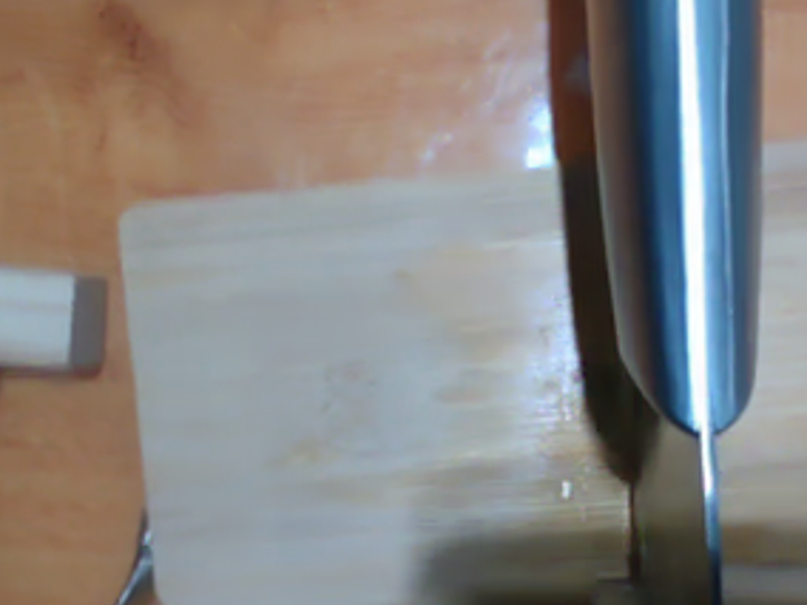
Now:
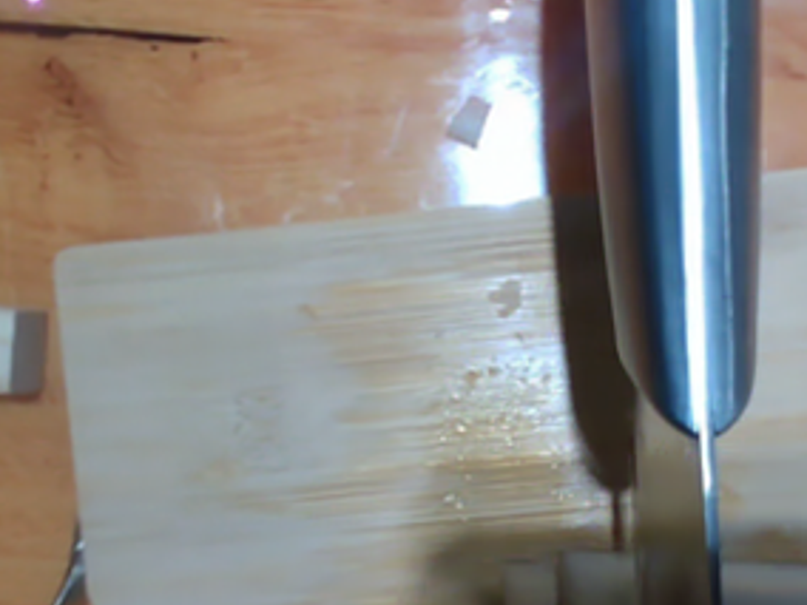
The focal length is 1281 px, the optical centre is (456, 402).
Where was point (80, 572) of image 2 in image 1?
[148, 566]
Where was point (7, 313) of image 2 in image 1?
[64, 278]
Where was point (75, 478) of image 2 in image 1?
[137, 464]
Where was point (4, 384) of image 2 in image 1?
[62, 357]
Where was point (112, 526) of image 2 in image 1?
[181, 519]
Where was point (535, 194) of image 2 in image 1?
hidden
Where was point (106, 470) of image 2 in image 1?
[175, 455]
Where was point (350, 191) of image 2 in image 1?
[448, 145]
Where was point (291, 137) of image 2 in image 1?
[382, 84]
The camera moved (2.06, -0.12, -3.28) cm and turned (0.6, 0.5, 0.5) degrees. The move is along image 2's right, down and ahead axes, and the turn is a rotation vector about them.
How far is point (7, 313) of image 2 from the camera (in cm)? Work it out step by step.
In image 1: (64, 278)
Lens distortion: small
With the camera's turn undone = (64, 278) rotated by (-0.6, -0.5, -0.5) degrees = (51, 295)
Disparity in x = 51 - 7 = 44 px
Pixels from centre = 51 - 456 = -405 px
Depth = (focal length * move right - pixels from centre * move ahead) / disparity = (1281 * 2.06 - (-405) * (-3.28)) / 44 = (2638.86 - 1328.4) / 44 = 1310.46 / 44 = 29.8 cm
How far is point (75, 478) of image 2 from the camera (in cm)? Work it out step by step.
In image 1: (137, 464)
Lens distortion: small
With the camera's turn undone = (137, 464) rotated by (-0.6, -0.5, -0.5) degrees = (126, 480)
Disparity in x = 126 - 75 = 51 px
Pixels from centre = 126 - 456 = -330 px
Depth = (focal length * move right - pixels from centre * move ahead) / disparity = (1281 * 2.06 - (-330) * (-3.28)) / 51 = (2638.86 - 1082.4) / 51 = 1556.46 / 51 = 30.5 cm
